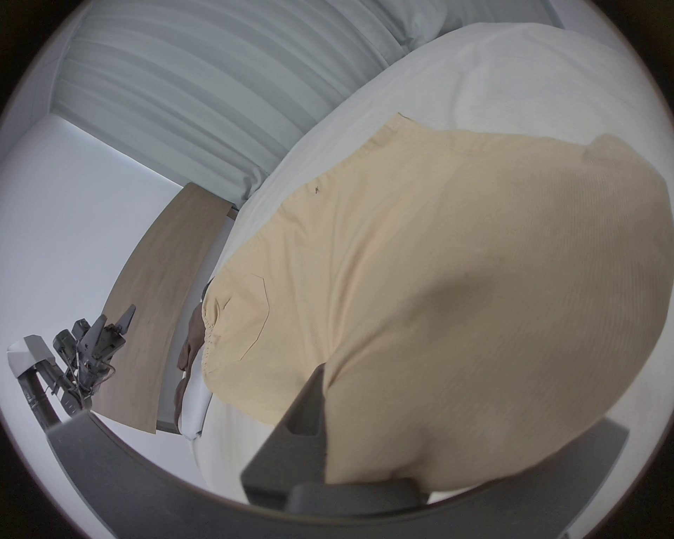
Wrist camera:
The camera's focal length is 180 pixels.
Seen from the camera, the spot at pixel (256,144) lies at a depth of 947 millimetres.
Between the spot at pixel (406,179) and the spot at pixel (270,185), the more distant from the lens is the spot at pixel (270,185).
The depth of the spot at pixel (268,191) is 723 millimetres.
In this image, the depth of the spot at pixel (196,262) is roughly 909 millimetres.
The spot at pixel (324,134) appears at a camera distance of 541 millimetres.
